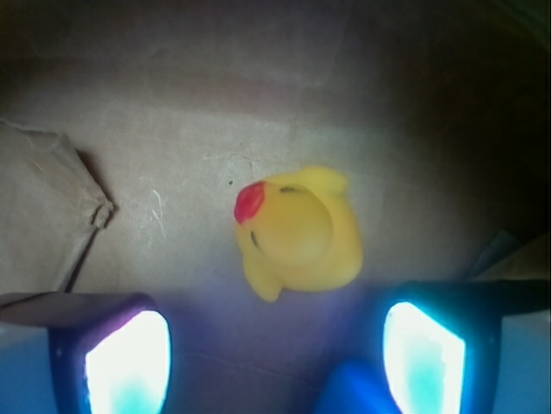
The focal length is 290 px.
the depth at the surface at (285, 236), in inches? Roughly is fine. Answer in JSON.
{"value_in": 3}

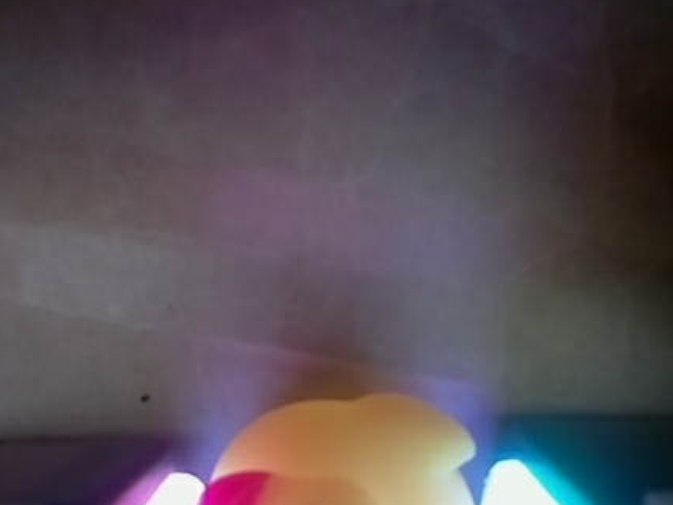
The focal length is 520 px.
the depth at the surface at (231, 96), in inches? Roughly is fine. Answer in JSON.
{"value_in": 2}

